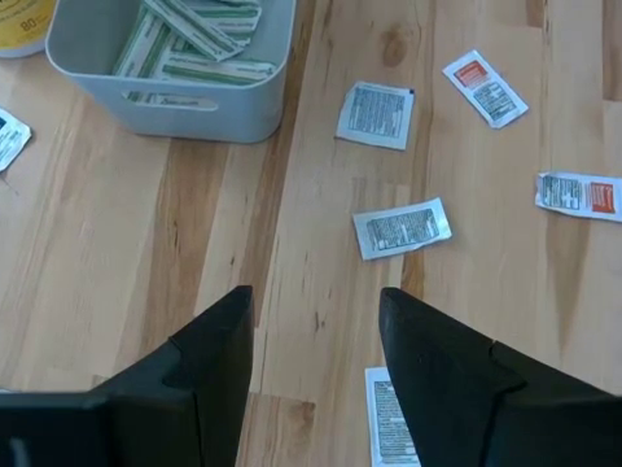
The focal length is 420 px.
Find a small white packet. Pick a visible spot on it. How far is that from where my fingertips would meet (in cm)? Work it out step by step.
Where the fingertips would meet: pixel (323, 309), depth ≈ 11.0 cm
Small white packet: pixel (472, 75), depth ≈ 31.2 cm
Forward = object depth − fingertip depth = 31.2 − 11.0 = 20.2 cm
Right of the fingertips ≈ 13.1 cm
Down from the fingertips ≈ -13.9 cm
Total distance = √(forward² + right² + down²) = √(20.2² + 13.1² + (-13.9)²) = 27.8 cm
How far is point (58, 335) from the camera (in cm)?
27.7
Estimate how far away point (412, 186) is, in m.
0.293
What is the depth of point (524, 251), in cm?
28.0
